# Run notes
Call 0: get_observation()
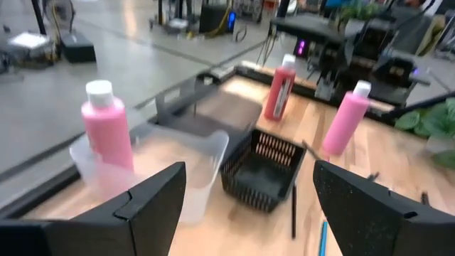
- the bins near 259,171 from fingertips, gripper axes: right by 47 millimetres, down by 168 millimetres and forward by 291 millimetres
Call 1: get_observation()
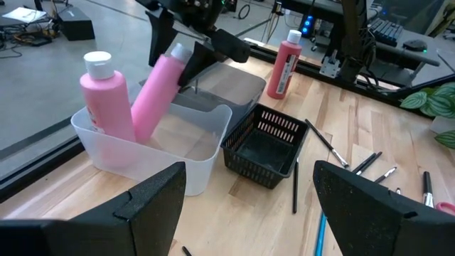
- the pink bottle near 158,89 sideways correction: left by 117 millimetres
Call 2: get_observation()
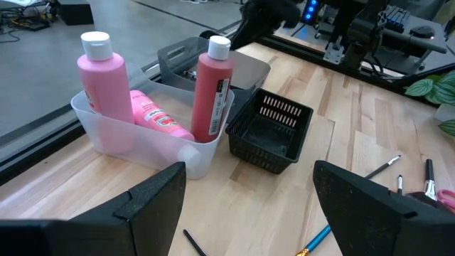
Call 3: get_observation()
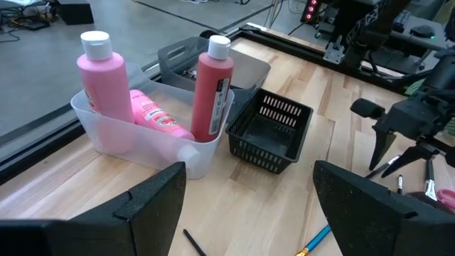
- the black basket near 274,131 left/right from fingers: right by 72 millimetres
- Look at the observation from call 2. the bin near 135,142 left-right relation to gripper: left
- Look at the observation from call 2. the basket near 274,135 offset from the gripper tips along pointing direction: 297 millimetres
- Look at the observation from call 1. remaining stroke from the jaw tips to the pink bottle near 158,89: 246 millimetres
